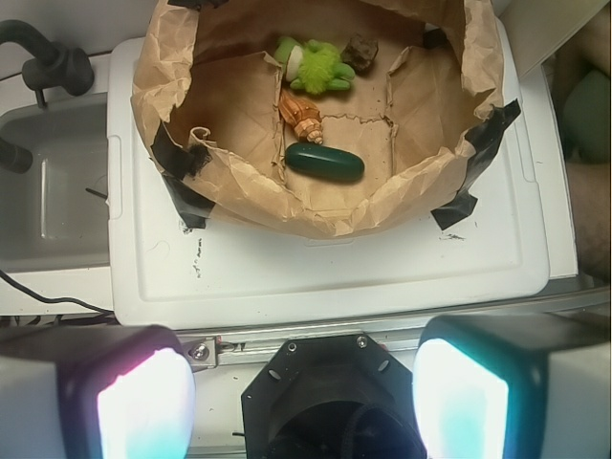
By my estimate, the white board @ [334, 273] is 0.285 m from the camera.
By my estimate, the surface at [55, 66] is 0.289 m from the camera.
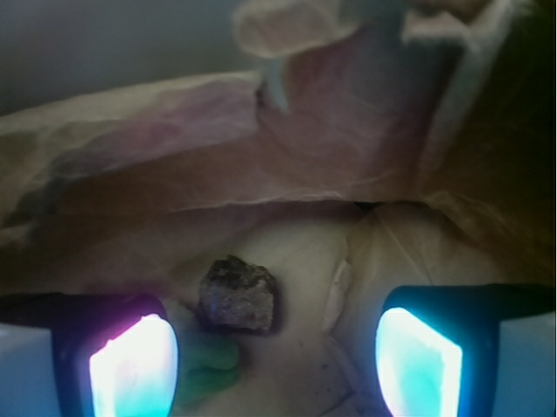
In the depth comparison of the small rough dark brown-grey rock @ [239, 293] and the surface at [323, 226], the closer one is the small rough dark brown-grey rock @ [239, 293].
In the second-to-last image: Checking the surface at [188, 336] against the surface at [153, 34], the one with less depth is the surface at [153, 34].
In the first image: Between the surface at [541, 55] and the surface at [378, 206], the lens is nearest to the surface at [378, 206].
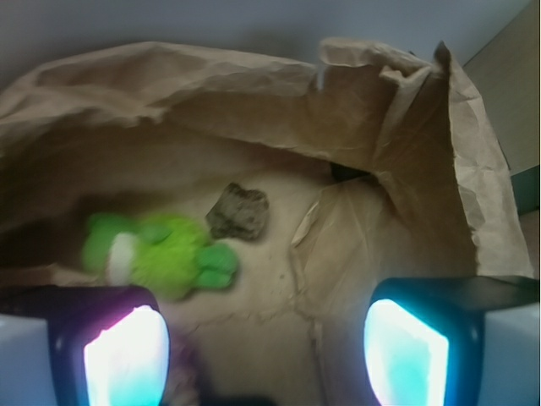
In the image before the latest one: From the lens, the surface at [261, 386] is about 0.116 m away.
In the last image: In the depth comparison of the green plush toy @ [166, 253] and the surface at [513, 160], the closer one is the green plush toy @ [166, 253].
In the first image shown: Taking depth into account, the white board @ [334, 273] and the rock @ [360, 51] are 0.203 m apart.
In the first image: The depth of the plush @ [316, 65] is 0.275 m.
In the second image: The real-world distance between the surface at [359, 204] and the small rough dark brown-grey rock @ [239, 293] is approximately 0.069 m.
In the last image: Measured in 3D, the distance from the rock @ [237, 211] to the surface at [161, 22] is 0.088 m.
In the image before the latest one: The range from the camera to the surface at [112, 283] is 0.118 m.
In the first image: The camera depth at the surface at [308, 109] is 0.273 m.
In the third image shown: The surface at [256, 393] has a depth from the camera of 0.151 m.
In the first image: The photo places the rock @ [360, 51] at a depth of 0.277 m.
